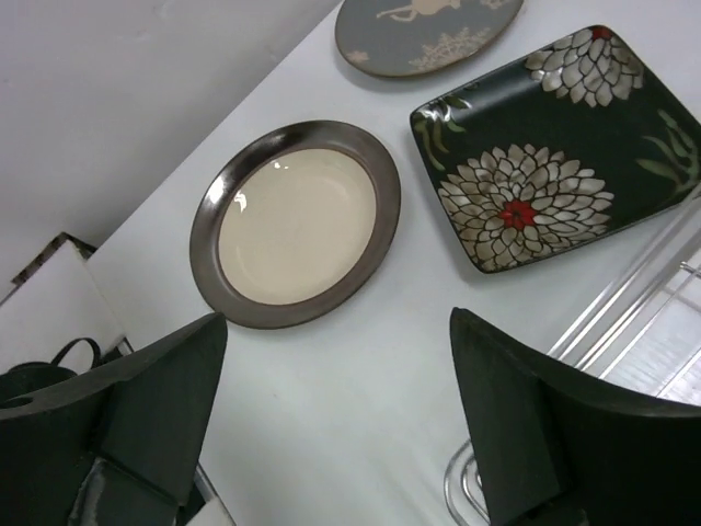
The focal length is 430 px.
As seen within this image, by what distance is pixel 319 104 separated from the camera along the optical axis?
49.9 centimetres

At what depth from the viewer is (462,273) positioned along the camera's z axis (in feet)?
1.177

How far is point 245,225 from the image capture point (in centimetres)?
44.2

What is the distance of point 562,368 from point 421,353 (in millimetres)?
255

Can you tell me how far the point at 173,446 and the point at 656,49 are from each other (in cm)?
47.8

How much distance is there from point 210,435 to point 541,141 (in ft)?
1.271

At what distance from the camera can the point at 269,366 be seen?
387 mm

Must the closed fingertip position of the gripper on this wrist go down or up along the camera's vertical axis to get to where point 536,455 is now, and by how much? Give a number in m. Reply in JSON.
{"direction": "down", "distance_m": 0.018}

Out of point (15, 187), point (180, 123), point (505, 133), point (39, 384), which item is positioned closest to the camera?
point (39, 384)

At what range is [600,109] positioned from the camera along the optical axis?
365 mm

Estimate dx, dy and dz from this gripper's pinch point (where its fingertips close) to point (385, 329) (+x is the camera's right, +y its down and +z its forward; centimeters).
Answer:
(3.2, 3.4, 21.4)

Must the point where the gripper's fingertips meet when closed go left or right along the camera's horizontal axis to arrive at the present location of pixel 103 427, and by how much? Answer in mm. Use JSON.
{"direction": "left", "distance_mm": 40}

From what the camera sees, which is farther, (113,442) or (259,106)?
(259,106)

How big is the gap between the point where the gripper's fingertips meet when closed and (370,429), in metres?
0.215

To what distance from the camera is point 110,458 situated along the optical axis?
79mm

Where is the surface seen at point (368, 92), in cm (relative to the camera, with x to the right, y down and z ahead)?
(1.8, -19.2, 47.9)

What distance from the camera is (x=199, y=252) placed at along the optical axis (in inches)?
17.01

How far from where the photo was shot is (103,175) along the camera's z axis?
0.545 m

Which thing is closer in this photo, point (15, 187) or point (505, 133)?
point (505, 133)

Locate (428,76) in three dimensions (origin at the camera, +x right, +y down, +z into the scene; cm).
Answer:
(8.1, -20.1, 45.6)

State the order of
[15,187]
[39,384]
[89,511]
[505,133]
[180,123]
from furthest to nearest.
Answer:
[180,123] → [15,187] → [505,133] → [39,384] → [89,511]

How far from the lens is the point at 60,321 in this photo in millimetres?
501

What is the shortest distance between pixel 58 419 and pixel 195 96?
1.861 ft

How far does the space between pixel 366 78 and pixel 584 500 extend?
489 mm

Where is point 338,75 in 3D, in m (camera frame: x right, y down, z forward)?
(-0.016, -0.224, 0.507)

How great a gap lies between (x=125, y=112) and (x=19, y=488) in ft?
1.809

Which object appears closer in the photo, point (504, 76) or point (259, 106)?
point (504, 76)
